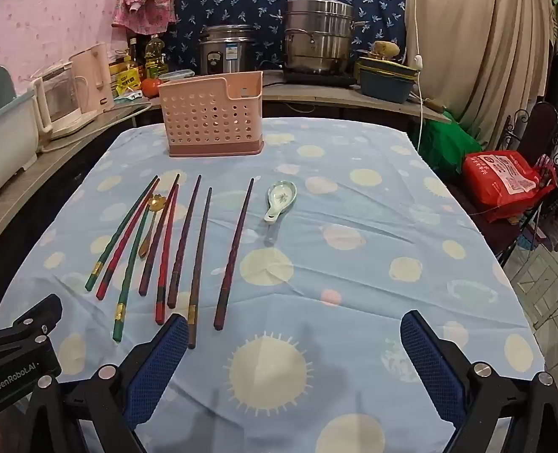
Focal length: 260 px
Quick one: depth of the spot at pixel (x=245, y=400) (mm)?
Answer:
The depth is 162mm.
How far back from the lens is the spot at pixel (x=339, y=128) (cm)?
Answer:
Roughly 58.2cm from the viewpoint.
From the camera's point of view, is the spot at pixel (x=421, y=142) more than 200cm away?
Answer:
no
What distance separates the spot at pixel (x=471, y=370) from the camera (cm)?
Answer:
Depth: 5.7cm.
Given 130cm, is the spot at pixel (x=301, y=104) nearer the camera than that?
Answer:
yes
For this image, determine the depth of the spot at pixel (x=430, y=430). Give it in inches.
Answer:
It's 5.1in away.
